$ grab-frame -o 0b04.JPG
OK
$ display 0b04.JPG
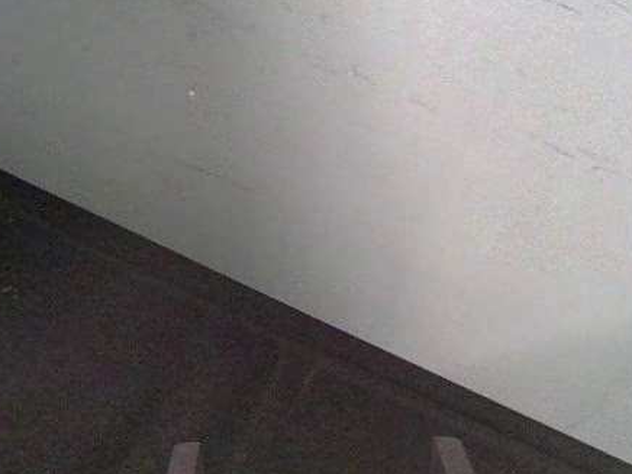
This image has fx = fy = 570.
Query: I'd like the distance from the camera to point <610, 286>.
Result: About 65.6 centimetres.
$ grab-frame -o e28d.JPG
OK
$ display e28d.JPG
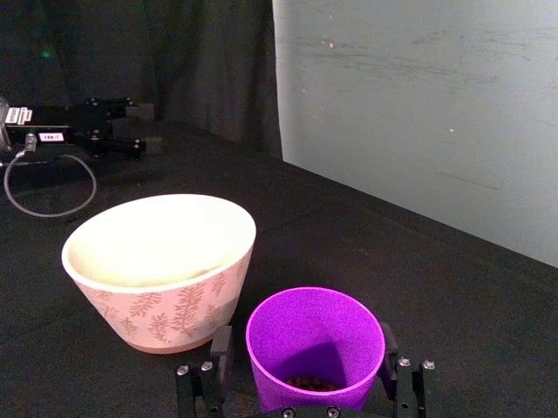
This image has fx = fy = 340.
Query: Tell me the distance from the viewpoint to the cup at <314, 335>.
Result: About 17.0 centimetres.
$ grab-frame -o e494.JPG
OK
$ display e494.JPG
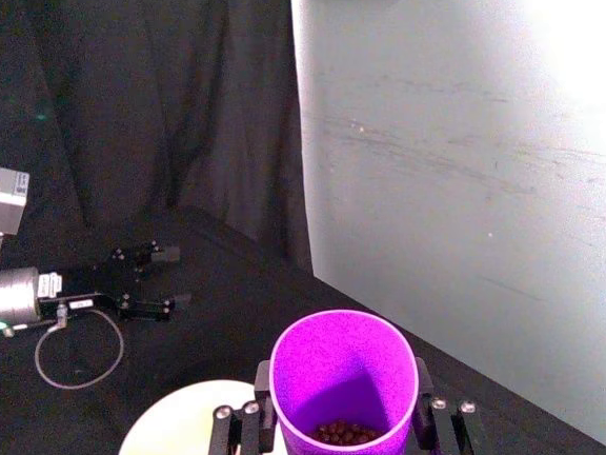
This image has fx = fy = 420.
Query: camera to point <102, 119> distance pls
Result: About 80.5 centimetres.
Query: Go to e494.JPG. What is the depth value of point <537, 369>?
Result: About 75.0 centimetres.
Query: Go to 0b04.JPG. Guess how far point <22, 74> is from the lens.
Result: About 75.6 centimetres.
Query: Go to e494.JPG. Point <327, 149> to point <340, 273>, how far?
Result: About 32.9 centimetres.
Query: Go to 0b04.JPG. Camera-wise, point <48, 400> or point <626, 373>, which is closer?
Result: Point <48, 400>.
